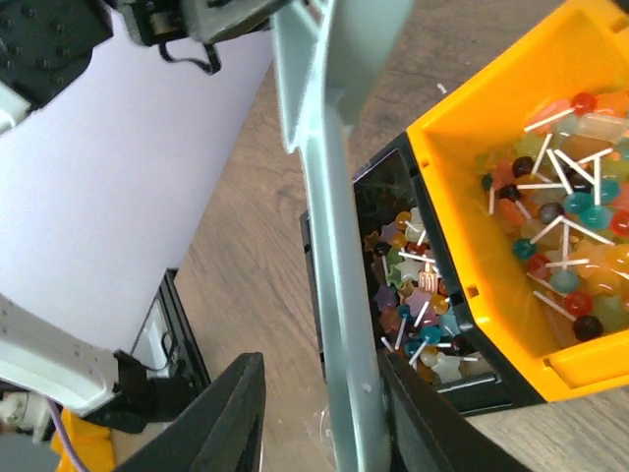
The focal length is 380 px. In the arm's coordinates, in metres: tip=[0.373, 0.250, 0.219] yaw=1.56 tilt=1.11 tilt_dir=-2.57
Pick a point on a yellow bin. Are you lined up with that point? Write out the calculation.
Yellow bin: pixel (575, 53)
Where the gripper would land if lowered straight down: (554, 387)
Offset right in the picture ≈ 0.054 m
Offset up in the picture ≈ 0.173 m
Picture right, in the arm's axes = (cos(yaw), sin(yaw)) = (cos(1.56), sin(1.56)) = (0.011, 1.000)
Picture up, in the arm's axes = (-sin(yaw), cos(yaw)) = (-1.000, 0.011)
Move = offset right · picture right + offset up · picture up = 0.054 · (0.011, 1.000) + 0.173 · (-1.000, 0.011) = (-0.172, 0.056) m
New position = tip + move = (0.373, 0.250) + (-0.172, 0.056) = (0.201, 0.306) m
Distance to move = √((-0.172)² + 0.056²) = 0.181 m
Lined up (within 0.02 m)? 0.181 ≥ 0.02, so no
